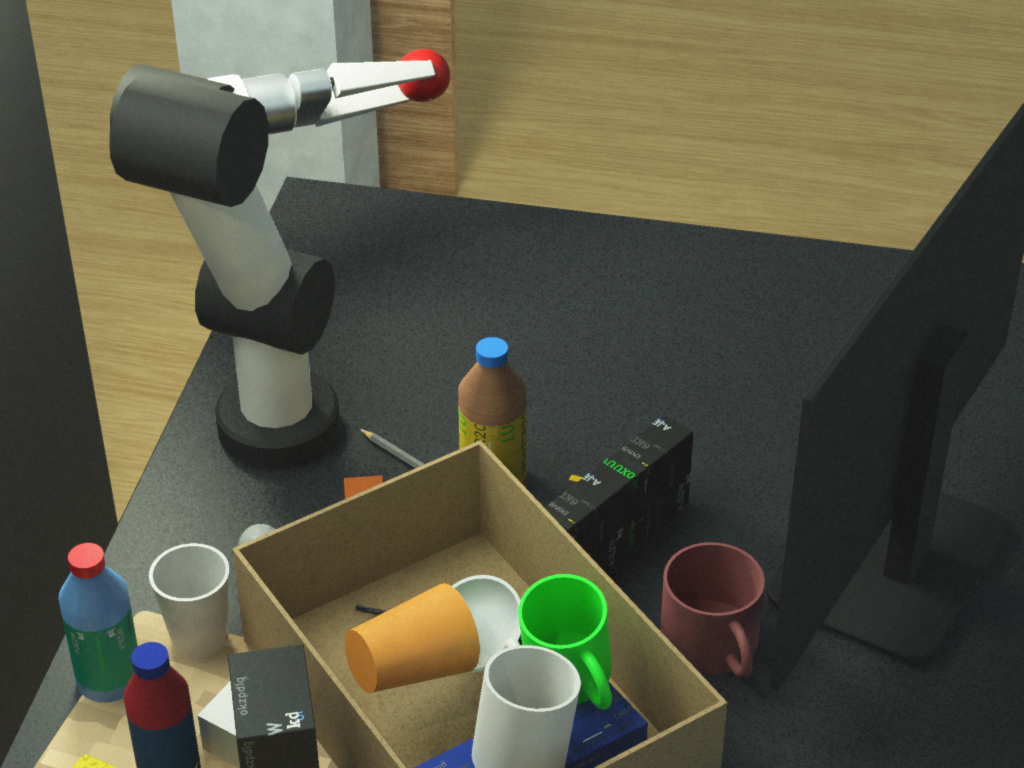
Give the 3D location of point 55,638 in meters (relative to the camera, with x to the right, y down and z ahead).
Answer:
(-0.604, 0.337, 2.804)

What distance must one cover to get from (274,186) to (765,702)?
5.906ft

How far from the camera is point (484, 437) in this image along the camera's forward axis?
2.032 meters

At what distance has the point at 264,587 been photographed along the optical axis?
1839mm

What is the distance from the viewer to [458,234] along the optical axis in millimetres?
2425

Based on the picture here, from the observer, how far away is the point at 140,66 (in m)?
2.199

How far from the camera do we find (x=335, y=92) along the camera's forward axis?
223.0 centimetres

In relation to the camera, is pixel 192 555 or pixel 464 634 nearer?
pixel 464 634

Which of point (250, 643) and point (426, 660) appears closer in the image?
point (426, 660)

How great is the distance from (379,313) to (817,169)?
1692mm

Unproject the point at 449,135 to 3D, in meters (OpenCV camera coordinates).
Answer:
(-0.108, -0.431, 3.676)

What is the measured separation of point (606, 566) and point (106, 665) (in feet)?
1.571

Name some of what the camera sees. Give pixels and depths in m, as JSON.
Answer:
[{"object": "mug", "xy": [568, 622], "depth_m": 1.835}]

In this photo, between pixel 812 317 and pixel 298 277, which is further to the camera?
pixel 812 317

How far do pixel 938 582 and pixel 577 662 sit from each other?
42.5 centimetres

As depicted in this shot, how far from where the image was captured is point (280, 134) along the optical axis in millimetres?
3404

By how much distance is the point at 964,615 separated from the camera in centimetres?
197.8

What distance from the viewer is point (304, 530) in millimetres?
1908
